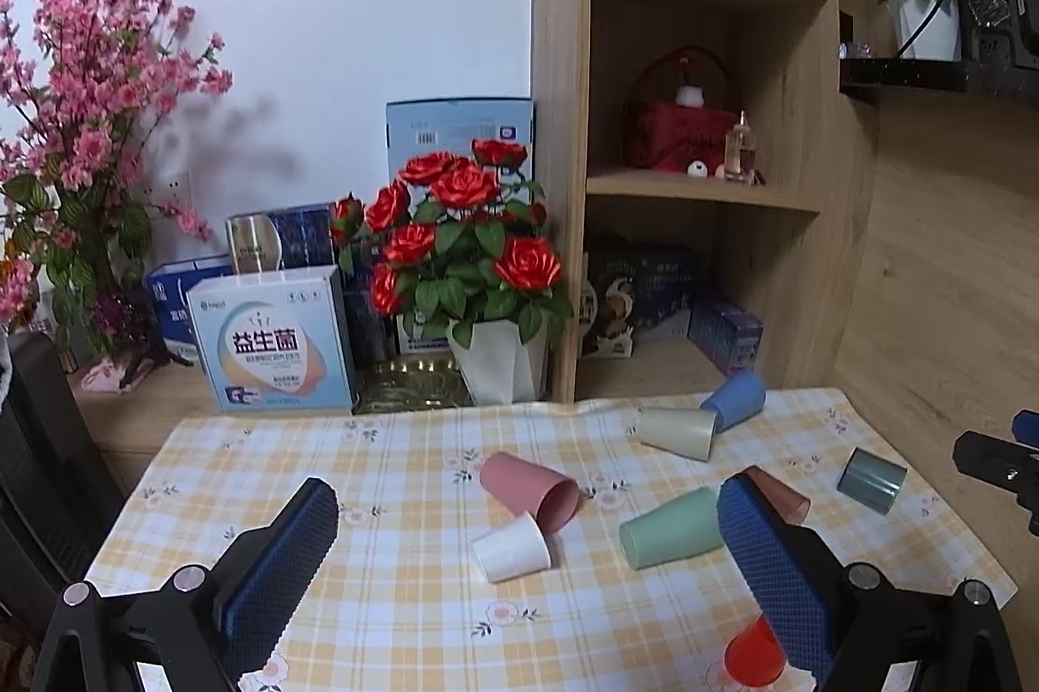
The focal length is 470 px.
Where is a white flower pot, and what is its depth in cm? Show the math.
Location: (499, 368)
Endpoints: (460, 366), (544, 358)
Apparent span = sqrt((544 - 460)^2 + (366 - 358)^2) = 84 px
Actual span: about 13.0 cm
Depth = focal length * actual span / apparent span = 470 * 13.0 / 84 = 72.7 cm
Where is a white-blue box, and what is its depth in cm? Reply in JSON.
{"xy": [270, 334], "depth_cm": 70.2}
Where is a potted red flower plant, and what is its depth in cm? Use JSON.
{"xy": [470, 261], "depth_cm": 57.8}
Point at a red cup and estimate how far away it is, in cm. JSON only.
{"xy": [755, 658], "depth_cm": 30.5}
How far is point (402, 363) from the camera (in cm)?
91.9
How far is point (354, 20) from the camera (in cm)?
73.6
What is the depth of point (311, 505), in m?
0.094
